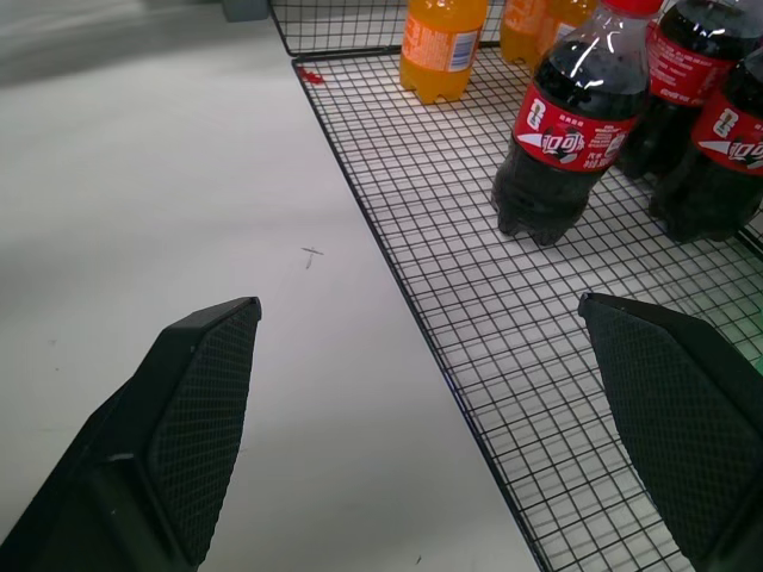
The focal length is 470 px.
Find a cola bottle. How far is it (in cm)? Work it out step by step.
Location: (570, 118)
Edge pixels: (525, 96), (627, 134)
Span in the image = √((627 - 525)² + (134 - 96)²) = 109 px
Physical span ≈ 5.8 cm
Depth = focal length · physical span / span in the image = 470 · 5.8 / 109 = 25.0 cm
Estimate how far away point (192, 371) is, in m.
0.07
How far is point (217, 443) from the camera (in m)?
0.07
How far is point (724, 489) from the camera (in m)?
0.06
